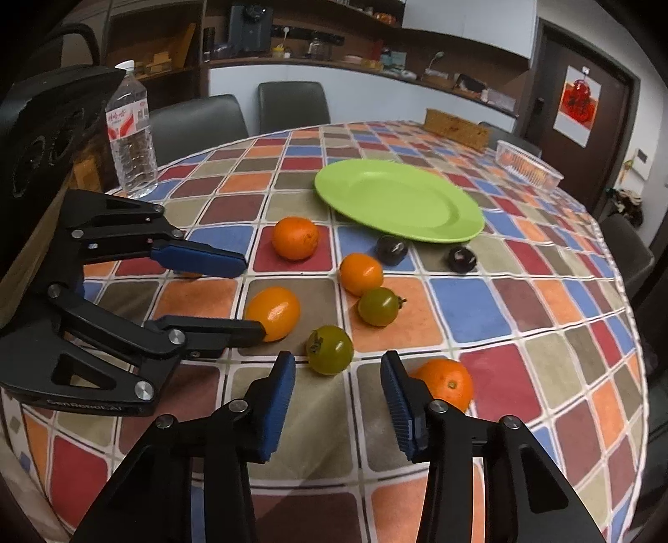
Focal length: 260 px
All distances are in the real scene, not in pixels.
direct distance the spot at pixel x=412, y=159–the spot at pixel x=380, y=316: 43.1 cm
depth separation the spot at pixel x=292, y=437 to the spot at pixel x=314, y=230: 8.2 cm
the spot at pixel x=314, y=230 distance from the spot at pixel x=340, y=485: 17.7 cm
range to the spot at pixel x=412, y=159: 46.5 cm
est. distance the spot at pixel x=388, y=119 to the spot at pixel x=337, y=194: 176.0 cm
farther from camera (the spot at pixel x=337, y=194 vs the spot at pixel x=380, y=316): The spot at pixel x=337, y=194
